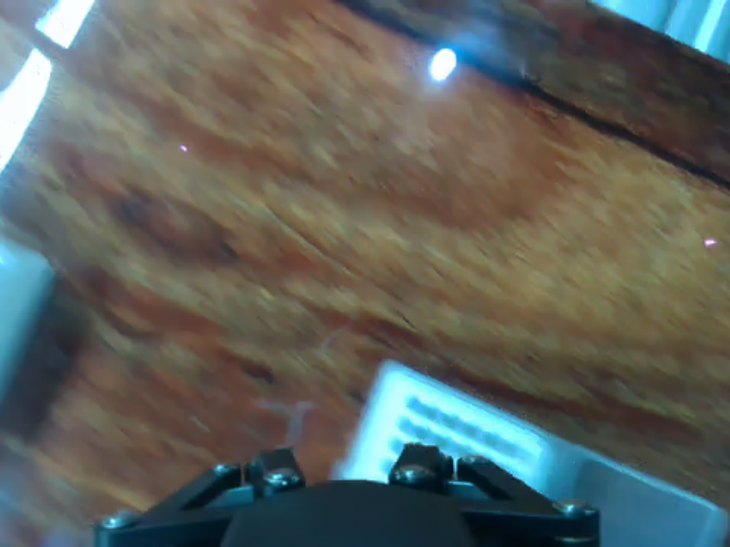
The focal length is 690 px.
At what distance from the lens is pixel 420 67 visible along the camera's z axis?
0.40 meters

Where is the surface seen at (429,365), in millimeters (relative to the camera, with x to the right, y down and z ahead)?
(38, 54, 400)

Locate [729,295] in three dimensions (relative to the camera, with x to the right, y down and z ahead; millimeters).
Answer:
(210, 13, 401)

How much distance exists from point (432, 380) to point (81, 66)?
275mm

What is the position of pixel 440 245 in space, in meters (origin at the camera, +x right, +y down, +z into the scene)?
(0.044, -0.016, 0.401)

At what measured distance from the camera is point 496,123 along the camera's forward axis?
40.1cm

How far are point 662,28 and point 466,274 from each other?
0.18 meters

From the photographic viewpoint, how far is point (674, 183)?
401 mm

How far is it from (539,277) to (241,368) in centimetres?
18.1

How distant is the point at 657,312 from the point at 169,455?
0.29 metres

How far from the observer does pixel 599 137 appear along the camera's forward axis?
1.317 feet

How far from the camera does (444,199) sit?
0.40 m

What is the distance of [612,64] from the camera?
0.40m

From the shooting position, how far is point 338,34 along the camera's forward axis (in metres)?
0.40

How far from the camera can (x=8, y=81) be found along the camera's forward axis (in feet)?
1.31

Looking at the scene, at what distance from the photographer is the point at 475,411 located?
0.40 m

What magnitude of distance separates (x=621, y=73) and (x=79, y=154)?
0.32 metres
